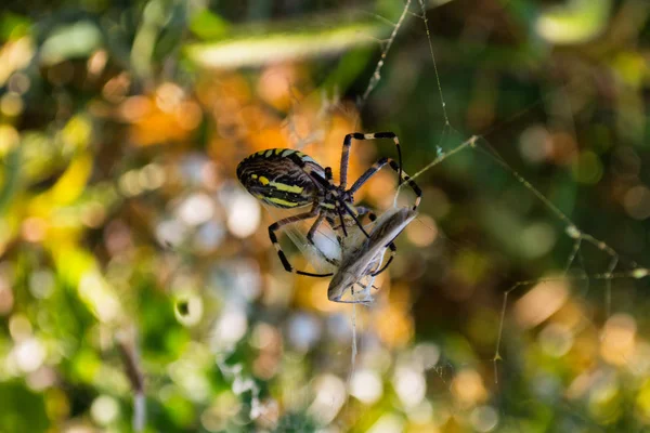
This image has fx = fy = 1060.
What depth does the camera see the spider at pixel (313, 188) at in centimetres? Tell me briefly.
Somewhere near 18 centimetres.

